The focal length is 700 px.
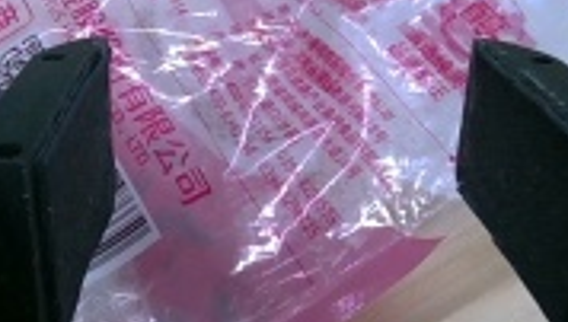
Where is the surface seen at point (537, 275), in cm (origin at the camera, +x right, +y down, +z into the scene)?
(3.2, 1.4, 9.2)

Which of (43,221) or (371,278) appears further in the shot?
(371,278)

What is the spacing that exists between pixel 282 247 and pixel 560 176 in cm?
8.3

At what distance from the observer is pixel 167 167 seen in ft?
0.52

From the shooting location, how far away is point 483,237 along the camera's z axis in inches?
7.07

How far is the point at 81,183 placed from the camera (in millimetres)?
88

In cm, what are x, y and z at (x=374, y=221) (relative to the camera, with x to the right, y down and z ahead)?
(2.0, 1.3, 16.2)

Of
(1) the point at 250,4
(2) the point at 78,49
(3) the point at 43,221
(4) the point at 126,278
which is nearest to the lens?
(3) the point at 43,221

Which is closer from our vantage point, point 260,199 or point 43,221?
point 43,221

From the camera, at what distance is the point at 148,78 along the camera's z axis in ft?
0.54

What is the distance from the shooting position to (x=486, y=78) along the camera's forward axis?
0.328ft

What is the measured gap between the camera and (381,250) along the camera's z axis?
161 millimetres

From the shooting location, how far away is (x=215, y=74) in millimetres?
167

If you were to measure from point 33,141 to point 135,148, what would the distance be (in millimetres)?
85

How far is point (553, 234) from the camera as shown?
87 millimetres

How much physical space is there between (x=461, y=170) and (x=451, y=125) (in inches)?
2.30
